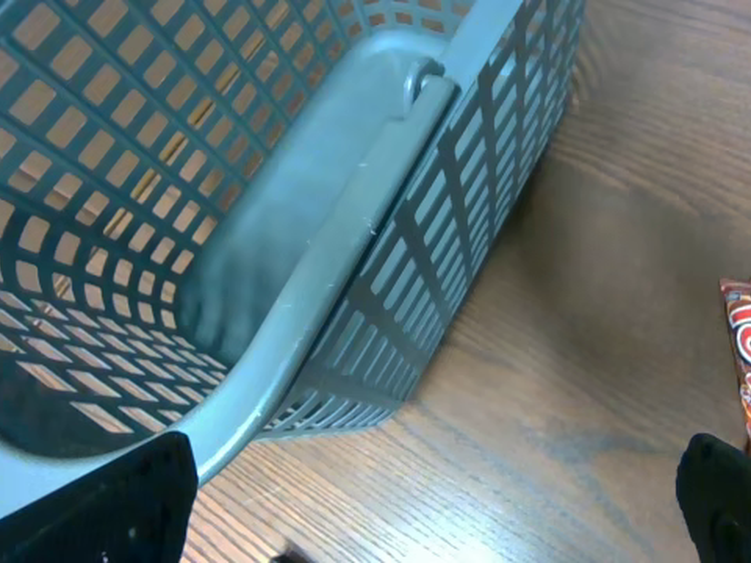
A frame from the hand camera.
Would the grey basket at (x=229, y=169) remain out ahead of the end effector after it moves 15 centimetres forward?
yes
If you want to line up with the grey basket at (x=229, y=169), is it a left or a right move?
left
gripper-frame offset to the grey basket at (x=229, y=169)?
left by 17.8 centimetres; down by 3.4 centimetres; forward by 37.0 centimetres
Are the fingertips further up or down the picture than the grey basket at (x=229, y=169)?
down
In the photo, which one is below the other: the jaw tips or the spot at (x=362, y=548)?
the spot at (x=362, y=548)
